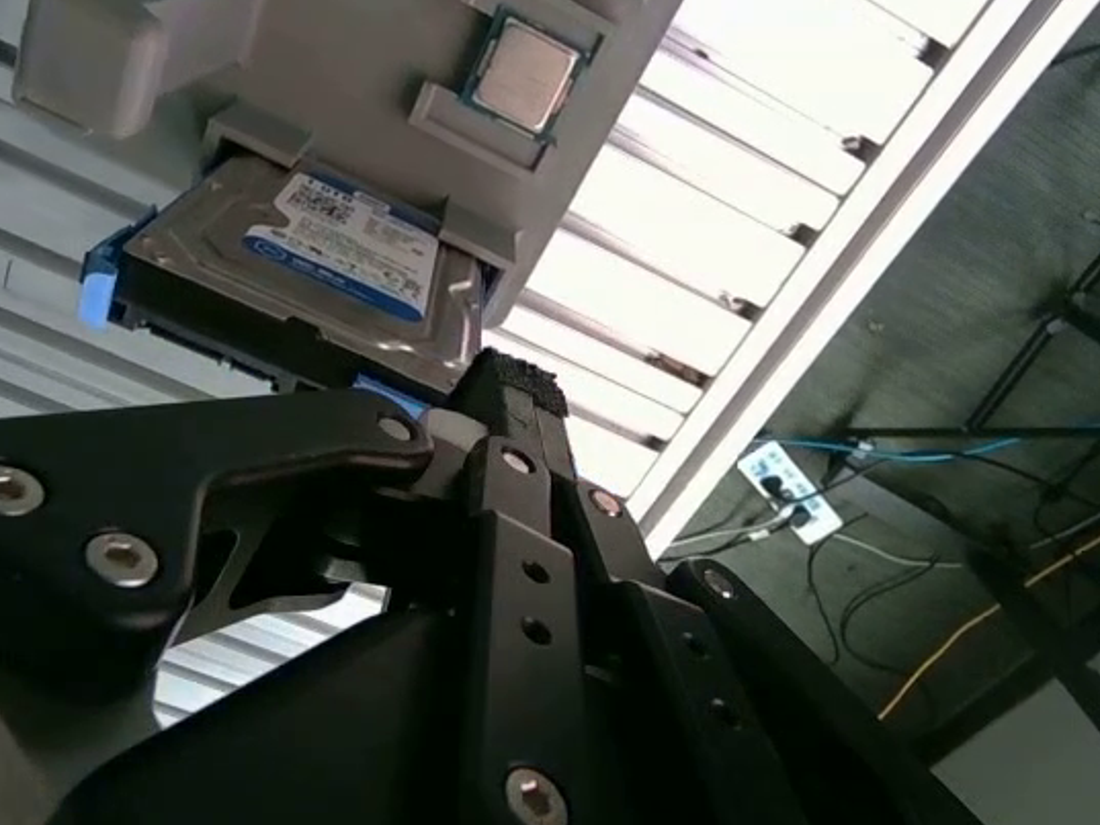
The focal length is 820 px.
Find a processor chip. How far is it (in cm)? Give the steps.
Position in the image: (525, 82)
Endpoints: (488, 58), (564, 96)
Span in the image = sqrt((564 - 488)**2 + (96 - 58)**2) = 85 px
Real span ~ 3.2 cm
Distance from the camera = focal length * real span / span in the image = 820 * 3.2 / 85 = 30.9 cm
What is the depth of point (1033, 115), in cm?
108.6
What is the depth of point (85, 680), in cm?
6.9
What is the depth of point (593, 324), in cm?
38.1
